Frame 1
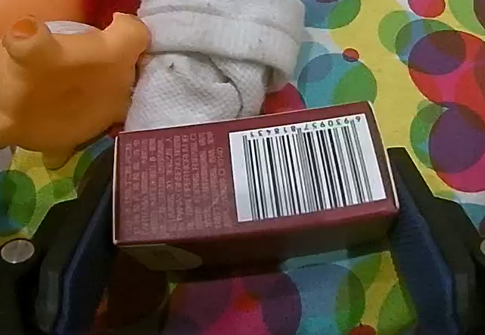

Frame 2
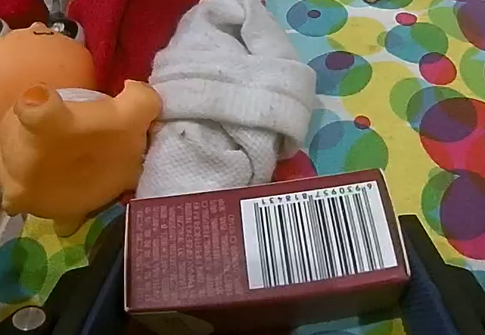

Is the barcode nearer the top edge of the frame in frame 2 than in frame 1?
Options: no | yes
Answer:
no
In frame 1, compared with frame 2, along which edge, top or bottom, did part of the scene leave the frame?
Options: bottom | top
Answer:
top
